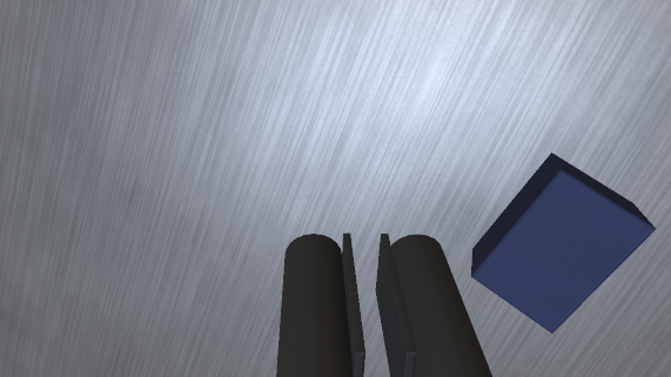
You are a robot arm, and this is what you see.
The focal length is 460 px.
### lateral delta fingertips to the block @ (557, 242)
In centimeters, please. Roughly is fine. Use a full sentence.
To be in line with the block @ (557, 242), the fingertips should slide 6 cm to the right.

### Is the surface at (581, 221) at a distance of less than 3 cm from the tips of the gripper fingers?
no

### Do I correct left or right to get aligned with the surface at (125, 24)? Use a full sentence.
Horizontally, the surface at (125, 24) is offset from the gripper to the left.

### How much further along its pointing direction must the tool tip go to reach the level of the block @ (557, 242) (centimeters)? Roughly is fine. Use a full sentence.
To be level with the block @ (557, 242), the gripper must still advance 3 cm.

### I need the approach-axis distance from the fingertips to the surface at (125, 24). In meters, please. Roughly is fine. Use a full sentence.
The forward distance from the fingertips along the gripper's pointing direction to the surface at (125, 24) is 0.12 m.

